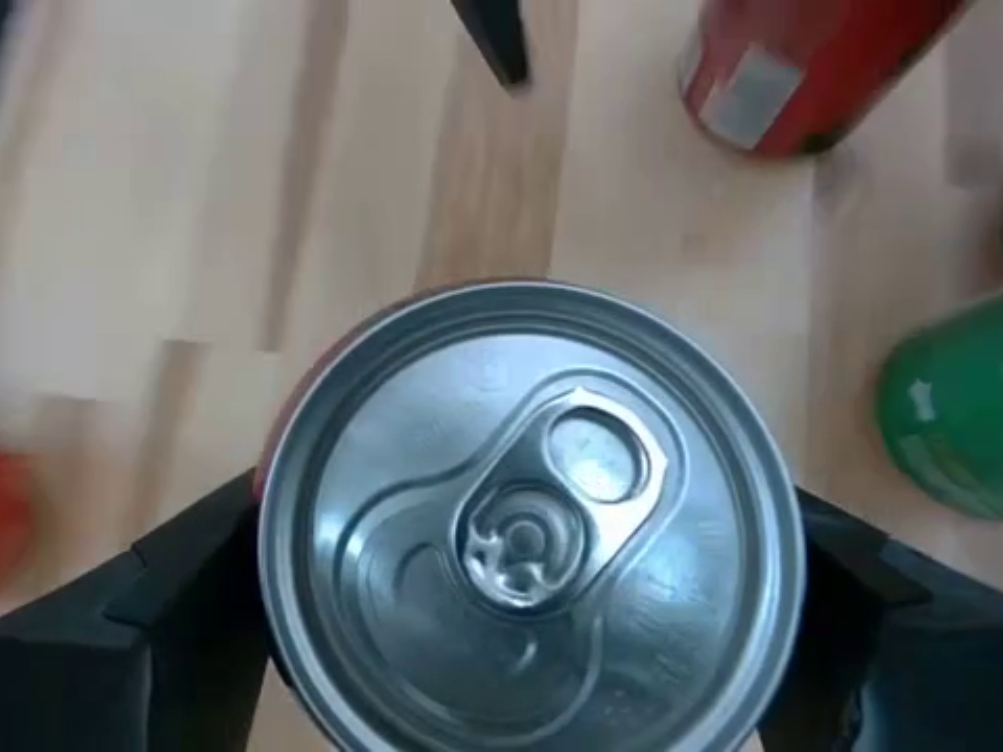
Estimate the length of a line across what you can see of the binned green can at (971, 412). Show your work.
Physical span ≈ 5.8 cm
Edges: (971, 308), (971, 512)
Span in pixels = 512 - 308 = 204 px
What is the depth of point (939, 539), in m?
0.20
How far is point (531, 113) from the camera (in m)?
0.25
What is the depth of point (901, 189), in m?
0.23
